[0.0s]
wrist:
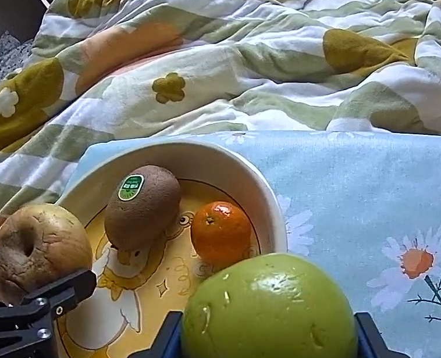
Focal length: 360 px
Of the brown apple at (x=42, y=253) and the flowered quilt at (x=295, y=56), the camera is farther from the flowered quilt.
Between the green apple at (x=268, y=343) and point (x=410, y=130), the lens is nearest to the green apple at (x=268, y=343).
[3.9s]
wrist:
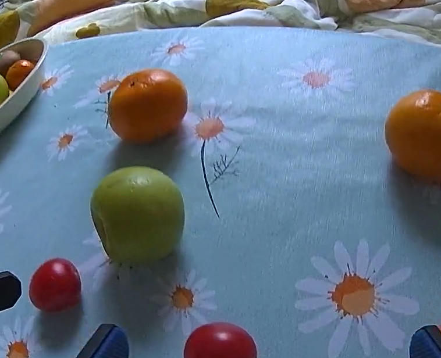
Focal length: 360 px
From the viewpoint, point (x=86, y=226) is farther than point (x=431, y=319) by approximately 8.0 centimeters.
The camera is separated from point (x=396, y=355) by 14.1 centimeters.
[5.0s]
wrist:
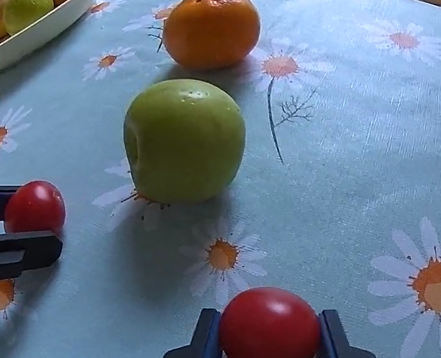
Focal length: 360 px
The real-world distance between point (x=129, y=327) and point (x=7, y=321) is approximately 6.7 centimeters.
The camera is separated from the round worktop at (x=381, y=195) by 14.8 centimeters.
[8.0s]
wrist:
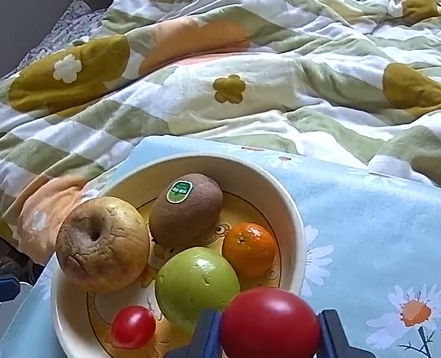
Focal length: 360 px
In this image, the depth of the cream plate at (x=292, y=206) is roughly 24.2 centimeters.
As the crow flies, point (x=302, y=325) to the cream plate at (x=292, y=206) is 14.8 centimeters.
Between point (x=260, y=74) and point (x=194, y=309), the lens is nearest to point (x=194, y=309).
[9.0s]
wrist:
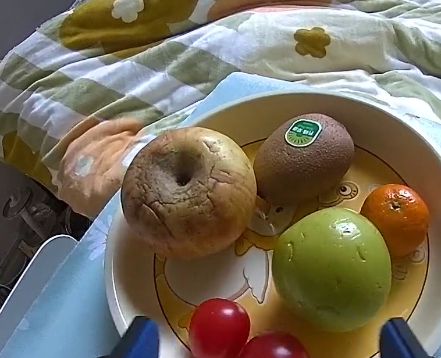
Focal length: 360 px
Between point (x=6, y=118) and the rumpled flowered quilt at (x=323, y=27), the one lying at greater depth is point (x=6, y=118).
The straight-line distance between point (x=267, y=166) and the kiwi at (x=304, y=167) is 2.1 centimeters.
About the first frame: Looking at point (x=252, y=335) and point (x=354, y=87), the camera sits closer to point (x=252, y=335).
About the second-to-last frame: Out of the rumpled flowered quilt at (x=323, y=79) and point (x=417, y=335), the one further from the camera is the rumpled flowered quilt at (x=323, y=79).
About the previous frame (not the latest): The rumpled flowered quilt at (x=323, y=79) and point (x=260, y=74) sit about 12.4 centimeters from each other.
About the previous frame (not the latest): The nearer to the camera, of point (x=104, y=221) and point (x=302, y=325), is point (x=302, y=325).
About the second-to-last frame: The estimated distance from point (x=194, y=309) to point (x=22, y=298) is 18.4 centimeters.
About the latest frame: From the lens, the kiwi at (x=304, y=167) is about 18.9 centimeters away.
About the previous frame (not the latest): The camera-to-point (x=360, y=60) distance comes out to 63.9 centimeters.
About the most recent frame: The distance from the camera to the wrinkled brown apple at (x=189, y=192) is 16.9 centimeters.
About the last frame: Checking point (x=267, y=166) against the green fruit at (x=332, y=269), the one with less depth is the green fruit at (x=332, y=269).
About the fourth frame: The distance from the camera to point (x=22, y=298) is 27.4 centimeters.
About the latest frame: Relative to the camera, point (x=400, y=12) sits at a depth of 61.3 centimeters.
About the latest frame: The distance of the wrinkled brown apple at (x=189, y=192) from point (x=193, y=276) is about 6.1 centimeters.
